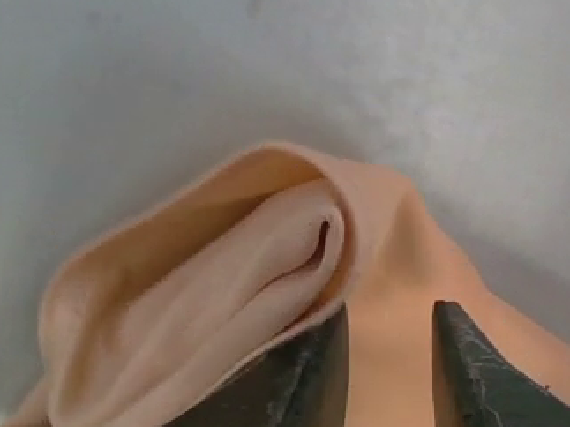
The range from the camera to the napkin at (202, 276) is 133 mm.
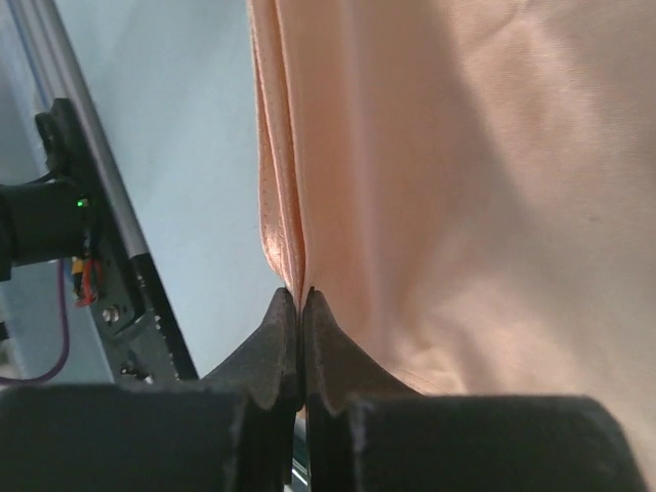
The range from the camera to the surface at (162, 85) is 268 mm.
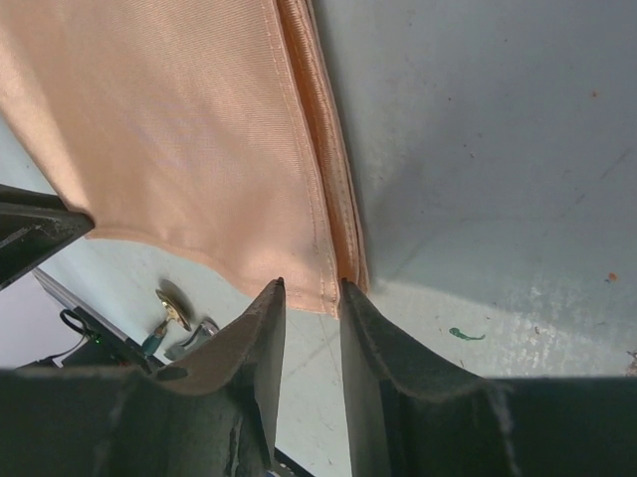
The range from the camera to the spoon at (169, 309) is 323 mm.
